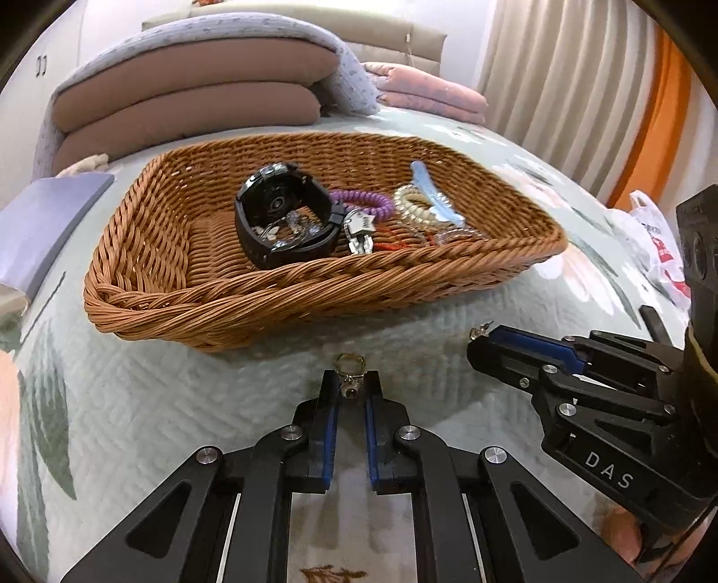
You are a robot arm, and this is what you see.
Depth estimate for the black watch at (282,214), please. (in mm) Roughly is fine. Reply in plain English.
From the viewpoint of this photo, the black watch at (282,214) is 169mm away.
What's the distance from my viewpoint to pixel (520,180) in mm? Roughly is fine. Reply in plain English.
The depth of pixel (520,180) is 469mm.
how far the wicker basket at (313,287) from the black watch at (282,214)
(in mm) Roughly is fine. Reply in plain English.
The wicker basket at (313,287) and the black watch at (282,214) sit about 107mm from each other.
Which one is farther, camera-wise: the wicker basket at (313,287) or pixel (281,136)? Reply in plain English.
Of the pair the wicker basket at (313,287) and pixel (281,136), the one farther out is pixel (281,136).
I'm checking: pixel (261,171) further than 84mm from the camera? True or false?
true
